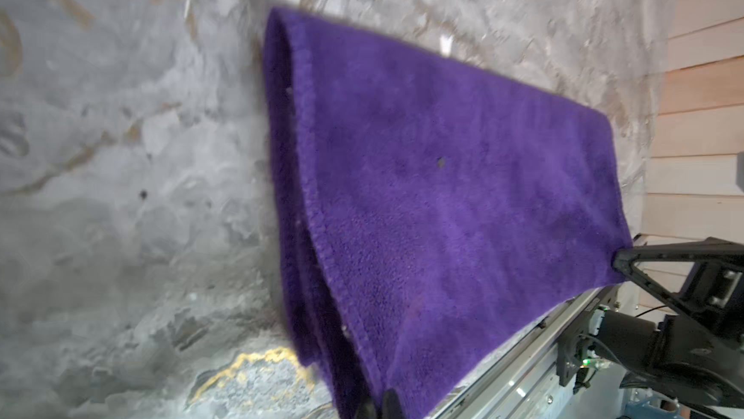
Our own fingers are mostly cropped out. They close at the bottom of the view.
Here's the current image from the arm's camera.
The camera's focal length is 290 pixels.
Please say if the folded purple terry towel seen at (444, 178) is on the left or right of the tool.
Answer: right
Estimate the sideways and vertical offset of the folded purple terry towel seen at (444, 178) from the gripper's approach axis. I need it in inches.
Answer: 1.4 to the right; 1.9 up
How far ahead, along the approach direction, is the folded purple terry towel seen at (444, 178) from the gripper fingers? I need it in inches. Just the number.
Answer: 3.5
